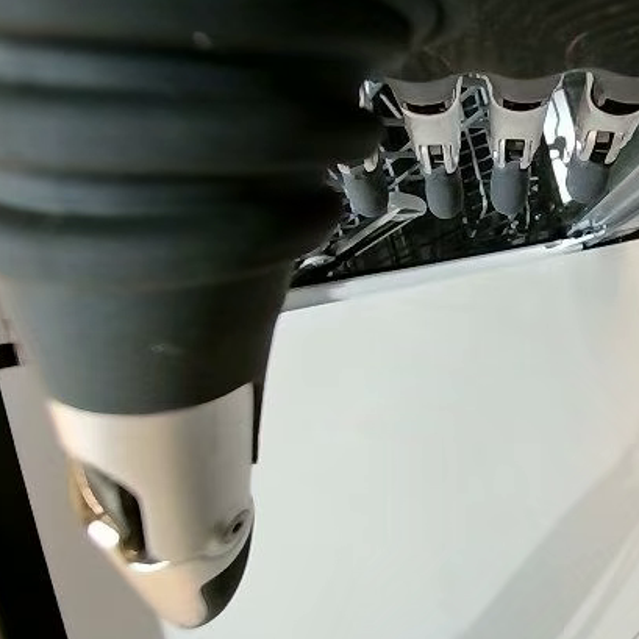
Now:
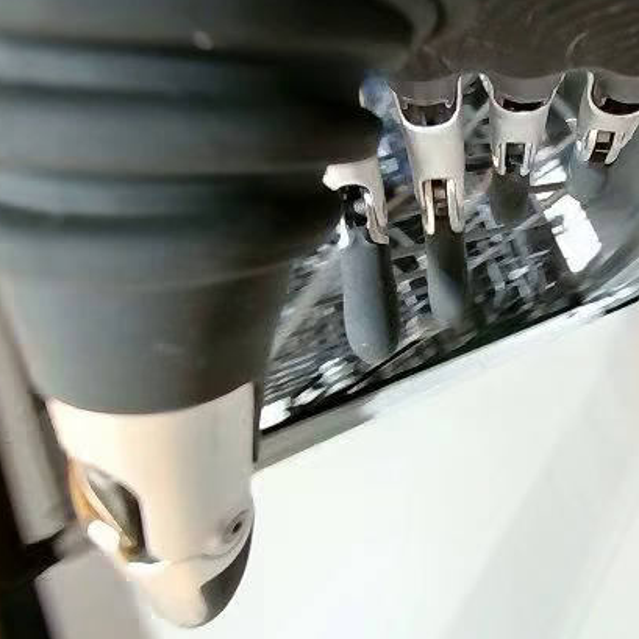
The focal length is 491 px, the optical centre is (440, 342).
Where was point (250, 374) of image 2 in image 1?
on the gripper
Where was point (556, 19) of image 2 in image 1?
on the gripper
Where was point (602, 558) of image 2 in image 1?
[539, 481]
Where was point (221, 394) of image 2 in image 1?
on the gripper
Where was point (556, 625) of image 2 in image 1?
[487, 533]
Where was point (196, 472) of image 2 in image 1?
on the gripper
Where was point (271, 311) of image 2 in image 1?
on the gripper
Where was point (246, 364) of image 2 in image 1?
on the gripper
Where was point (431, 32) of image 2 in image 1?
on the gripper
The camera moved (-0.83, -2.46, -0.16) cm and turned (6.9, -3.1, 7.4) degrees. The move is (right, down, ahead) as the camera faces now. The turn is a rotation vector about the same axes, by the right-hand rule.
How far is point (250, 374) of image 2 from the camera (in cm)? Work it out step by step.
Same point in image 1: it moves with the camera, so can't triangulate
Estimated depth: about 6.8 cm
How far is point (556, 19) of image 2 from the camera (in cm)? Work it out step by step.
Same point in image 1: it moves with the camera, so can't triangulate
Estimated depth: about 6.8 cm
